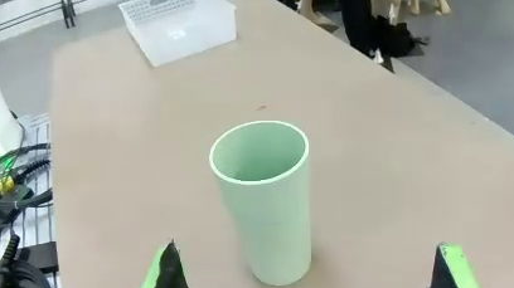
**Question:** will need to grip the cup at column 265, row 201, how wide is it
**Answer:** 7.3 cm

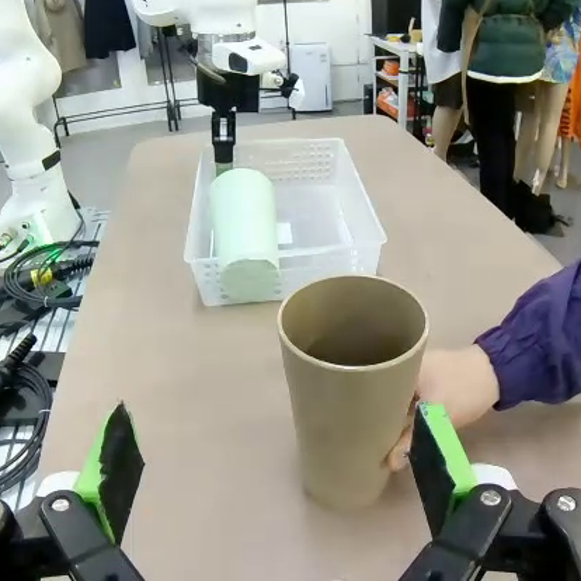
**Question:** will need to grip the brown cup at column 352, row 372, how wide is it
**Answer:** 7.4 cm

